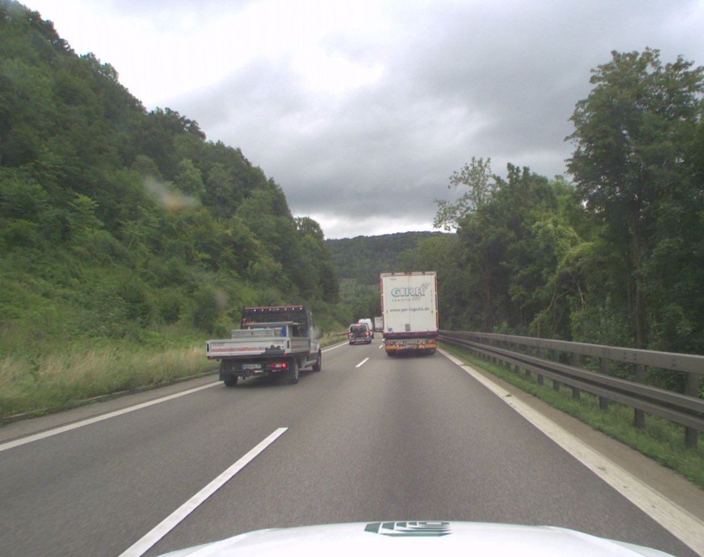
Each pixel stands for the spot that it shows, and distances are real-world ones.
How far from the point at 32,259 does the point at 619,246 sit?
55.2 metres

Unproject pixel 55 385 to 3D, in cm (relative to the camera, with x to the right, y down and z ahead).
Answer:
(-582, 213, 1081)

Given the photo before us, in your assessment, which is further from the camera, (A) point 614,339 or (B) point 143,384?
(A) point 614,339

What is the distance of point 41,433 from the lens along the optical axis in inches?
329

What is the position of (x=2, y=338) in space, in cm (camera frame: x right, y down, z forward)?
(-1073, 189, 1718)

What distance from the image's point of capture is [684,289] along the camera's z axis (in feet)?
45.9

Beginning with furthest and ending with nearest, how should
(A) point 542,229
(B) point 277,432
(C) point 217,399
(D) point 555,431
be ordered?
(A) point 542,229
(C) point 217,399
(B) point 277,432
(D) point 555,431

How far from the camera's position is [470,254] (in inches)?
1654

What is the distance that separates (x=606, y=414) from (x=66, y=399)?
10.3m

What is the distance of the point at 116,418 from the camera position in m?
9.68

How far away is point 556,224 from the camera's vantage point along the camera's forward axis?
1163 inches

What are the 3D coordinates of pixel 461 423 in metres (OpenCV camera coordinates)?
(1.73, 2.22, 7.80)

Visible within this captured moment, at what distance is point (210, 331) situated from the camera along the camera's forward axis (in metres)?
32.4

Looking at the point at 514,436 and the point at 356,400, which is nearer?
the point at 514,436

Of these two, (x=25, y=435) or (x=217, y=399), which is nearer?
(x=25, y=435)

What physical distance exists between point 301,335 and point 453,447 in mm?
9562

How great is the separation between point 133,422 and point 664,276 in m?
14.8

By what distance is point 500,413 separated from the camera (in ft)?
28.2

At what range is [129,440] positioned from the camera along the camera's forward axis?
7.56m

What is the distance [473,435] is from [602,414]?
2365 millimetres

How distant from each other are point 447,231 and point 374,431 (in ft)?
170

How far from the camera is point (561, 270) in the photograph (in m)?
27.0

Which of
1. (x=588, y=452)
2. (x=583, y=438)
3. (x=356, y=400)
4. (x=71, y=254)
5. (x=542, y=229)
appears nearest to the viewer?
(x=588, y=452)
